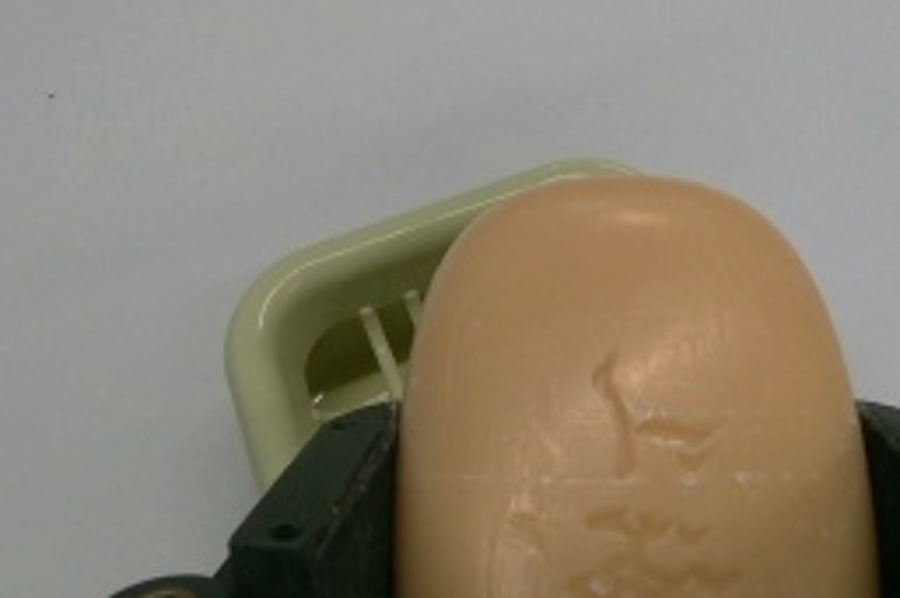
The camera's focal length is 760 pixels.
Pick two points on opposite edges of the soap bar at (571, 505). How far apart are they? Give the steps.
Physical size ≈ 5.1 cm
Opposite edges: (400, 505), (870, 505)
Size in pixels = 870 − 400 = 470 px
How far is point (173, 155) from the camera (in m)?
0.179
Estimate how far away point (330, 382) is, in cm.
14.6
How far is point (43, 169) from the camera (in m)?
0.177
